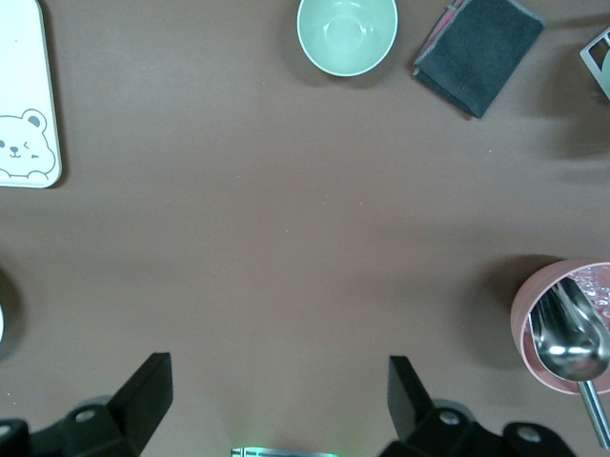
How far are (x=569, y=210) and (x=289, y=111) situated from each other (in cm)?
43.4

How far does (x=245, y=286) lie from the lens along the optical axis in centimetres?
58.1

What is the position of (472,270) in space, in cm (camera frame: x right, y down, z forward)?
(25.3, 6.3, 56.5)

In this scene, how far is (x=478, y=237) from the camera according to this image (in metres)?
0.552

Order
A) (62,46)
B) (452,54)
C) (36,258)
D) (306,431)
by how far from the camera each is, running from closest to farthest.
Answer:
(452,54)
(62,46)
(36,258)
(306,431)

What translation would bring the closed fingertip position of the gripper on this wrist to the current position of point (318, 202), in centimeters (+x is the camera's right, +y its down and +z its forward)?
(2.8, -10.1, 38.1)

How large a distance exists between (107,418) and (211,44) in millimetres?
499

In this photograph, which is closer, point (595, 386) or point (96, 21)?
point (96, 21)

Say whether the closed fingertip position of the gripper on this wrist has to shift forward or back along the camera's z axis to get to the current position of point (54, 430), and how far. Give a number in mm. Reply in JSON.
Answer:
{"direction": "back", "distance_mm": 62}

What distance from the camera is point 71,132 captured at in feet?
1.735

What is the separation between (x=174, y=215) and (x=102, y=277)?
0.533ft

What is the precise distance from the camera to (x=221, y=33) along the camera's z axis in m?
0.492

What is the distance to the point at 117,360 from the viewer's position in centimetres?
62.0

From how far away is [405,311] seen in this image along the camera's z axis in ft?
1.919

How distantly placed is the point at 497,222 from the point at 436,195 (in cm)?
10.2

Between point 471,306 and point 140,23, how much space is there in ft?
2.074

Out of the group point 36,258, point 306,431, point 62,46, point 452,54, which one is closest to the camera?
point 452,54

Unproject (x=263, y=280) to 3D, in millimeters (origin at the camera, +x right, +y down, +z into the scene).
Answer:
(-69, 79, 577)

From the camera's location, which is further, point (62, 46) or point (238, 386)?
point (238, 386)

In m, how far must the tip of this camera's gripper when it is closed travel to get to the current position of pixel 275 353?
0.471

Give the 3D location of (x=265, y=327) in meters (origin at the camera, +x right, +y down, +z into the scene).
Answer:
(-0.068, 0.159, 0.598)

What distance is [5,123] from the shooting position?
20.69 inches

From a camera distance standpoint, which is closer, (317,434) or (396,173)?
(396,173)

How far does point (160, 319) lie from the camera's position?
0.599 m

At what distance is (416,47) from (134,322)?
0.594 metres

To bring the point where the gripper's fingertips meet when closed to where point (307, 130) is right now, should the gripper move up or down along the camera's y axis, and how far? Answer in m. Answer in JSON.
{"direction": "up", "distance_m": 0.200}

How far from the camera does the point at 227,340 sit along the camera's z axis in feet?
1.988
